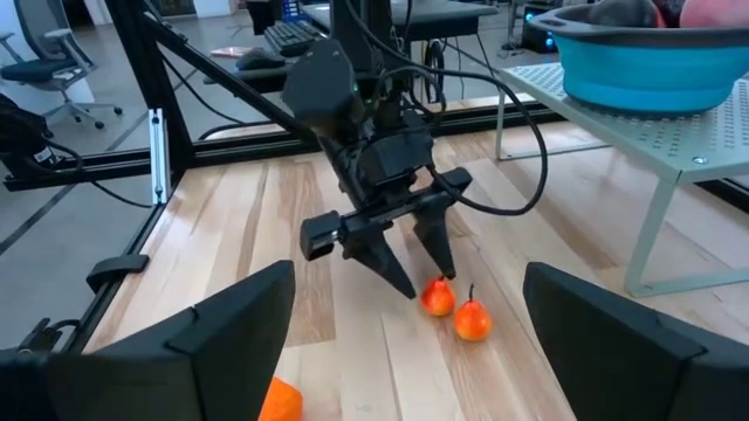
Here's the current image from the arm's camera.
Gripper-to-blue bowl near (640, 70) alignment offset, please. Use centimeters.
Right: 21.4 cm, up: 5.7 cm
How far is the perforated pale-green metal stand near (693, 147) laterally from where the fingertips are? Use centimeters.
Right: 24.5 cm
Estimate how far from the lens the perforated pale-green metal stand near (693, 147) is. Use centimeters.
About 30.5 cm
